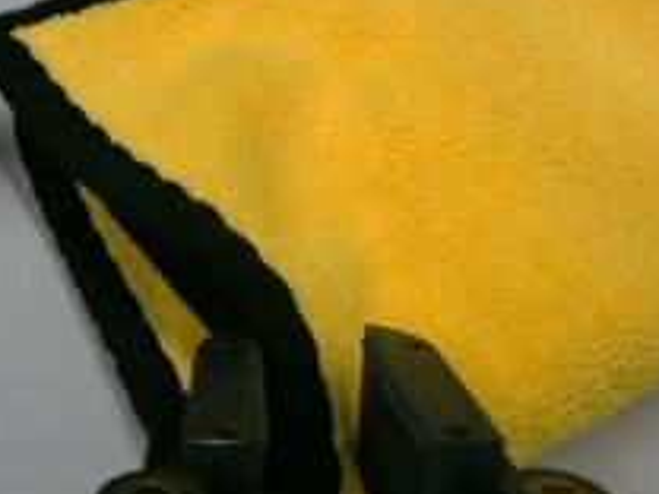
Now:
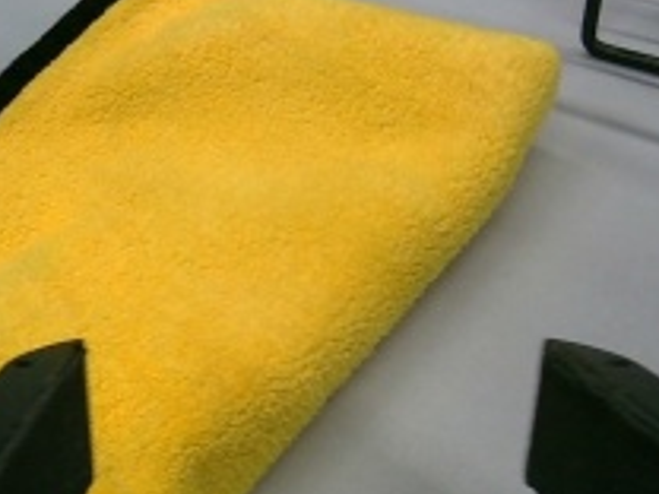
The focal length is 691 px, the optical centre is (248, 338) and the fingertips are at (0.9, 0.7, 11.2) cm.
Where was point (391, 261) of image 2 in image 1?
out of view
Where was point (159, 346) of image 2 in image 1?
[507, 260]
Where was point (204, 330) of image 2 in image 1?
[563, 255]
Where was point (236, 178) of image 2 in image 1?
[636, 74]
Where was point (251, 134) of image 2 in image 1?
out of view
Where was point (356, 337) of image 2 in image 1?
out of view
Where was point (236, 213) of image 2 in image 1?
[630, 122]
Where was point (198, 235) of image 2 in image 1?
[577, 133]
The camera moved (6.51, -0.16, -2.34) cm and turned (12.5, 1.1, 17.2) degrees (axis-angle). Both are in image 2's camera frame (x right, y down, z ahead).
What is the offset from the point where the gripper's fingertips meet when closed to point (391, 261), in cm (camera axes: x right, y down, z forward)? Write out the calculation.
Match in image 1: out of view, so can't triangulate
Depth ≈ 15.4 cm
Right of the camera = (x - centre x) * depth / focal length = (391 - 248) * 15.4 / 691 = 3.2 cm
Down from the camera = (y - centre y) * depth / focal length = (261 - 338) * 15.4 / 691 = -1.7 cm
From the fingertips = (right, down, depth) - fingertips = (3.2, -1.7, 15.4) - (0.9, 0.7, 11.2) = (2.3, -2.4, 4.2) cm
Between the fingers? no
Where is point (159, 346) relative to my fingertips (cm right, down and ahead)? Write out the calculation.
Match in image 1: (507, 260)
Lens distortion: small
Corrected for the turn = (507, 260) rotated by (-12.5, -1.1, -17.2) degrees = (477, 339)
Disparity in x = 477 - 159 = 318 px
Pixels from centre = 477 - 248 = 229 px
Depth = (focal length * move right - pixels from centre * move ahead) / disparity = (691 * 6.51 - 229 * (-2.34)) / 318 = (4498.41 - (-535.86)) / 318 = 5034.27 / 318 = 15.8 cm
Right of the camera = (x - centre x) * depth / focal length = (159 - 248) * 15.8 / 691 = -2.0 cm
Down from the camera = (y - centre y) * depth / focal length = (346 - 338) * 15.8 / 691 = 0.2 cm
From the fingertips = (right, down, depth) - fingertips = (-2.0, 0.2, 15.8) - (0.9, 0.7, 11.2) = (-2.9, -0.5, 4.6) cm
Between the fingers? no
